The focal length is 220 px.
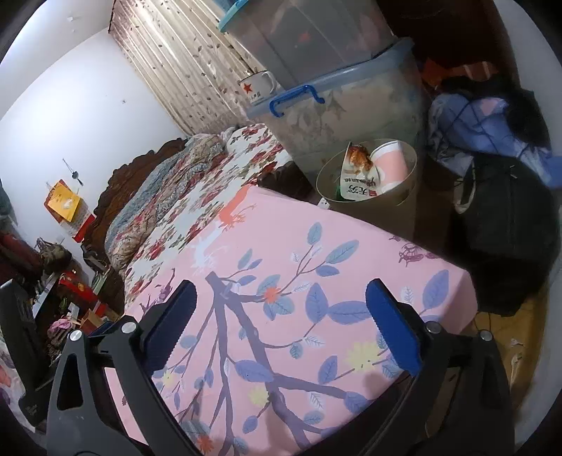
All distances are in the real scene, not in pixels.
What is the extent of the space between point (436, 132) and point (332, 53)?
410 mm

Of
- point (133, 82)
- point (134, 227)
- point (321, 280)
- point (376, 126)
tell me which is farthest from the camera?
point (133, 82)

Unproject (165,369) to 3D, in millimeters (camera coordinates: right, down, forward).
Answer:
(-196, 246, 268)

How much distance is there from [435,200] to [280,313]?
1.694 ft

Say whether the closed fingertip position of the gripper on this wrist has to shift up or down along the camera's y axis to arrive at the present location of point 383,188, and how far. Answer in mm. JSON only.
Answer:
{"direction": "up", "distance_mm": 101}

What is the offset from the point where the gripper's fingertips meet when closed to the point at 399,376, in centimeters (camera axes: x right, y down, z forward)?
(10.1, 9.4, 0.3)

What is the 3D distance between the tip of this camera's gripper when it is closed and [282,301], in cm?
15.0

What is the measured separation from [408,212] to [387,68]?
283 mm

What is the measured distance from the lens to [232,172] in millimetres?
1161

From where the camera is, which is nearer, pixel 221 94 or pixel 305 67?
pixel 305 67

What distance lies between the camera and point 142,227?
4.358 feet

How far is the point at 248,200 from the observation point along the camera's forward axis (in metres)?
0.564

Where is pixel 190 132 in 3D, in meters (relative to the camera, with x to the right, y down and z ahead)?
(-1.066, -1.093, 2.228)

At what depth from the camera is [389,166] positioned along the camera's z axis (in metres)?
0.334

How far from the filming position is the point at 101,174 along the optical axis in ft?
5.668

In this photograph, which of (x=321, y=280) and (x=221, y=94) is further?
(x=221, y=94)

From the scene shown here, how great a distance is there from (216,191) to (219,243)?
64.9 centimetres

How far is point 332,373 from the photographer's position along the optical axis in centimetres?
16.8

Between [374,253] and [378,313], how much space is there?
0.156 m

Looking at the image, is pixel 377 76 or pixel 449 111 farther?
pixel 449 111

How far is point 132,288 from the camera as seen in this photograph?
0.842m

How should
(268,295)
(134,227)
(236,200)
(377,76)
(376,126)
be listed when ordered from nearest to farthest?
(268,295)
(377,76)
(376,126)
(236,200)
(134,227)

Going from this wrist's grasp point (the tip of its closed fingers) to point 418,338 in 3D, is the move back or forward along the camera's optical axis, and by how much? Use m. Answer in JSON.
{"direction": "back", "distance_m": 0.069}

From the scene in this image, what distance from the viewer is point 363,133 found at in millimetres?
447

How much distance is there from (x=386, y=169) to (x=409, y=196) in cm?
6.6

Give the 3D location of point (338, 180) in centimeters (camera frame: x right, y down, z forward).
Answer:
(13.6, -10.7, 49.6)

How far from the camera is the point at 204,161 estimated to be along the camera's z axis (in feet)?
5.020
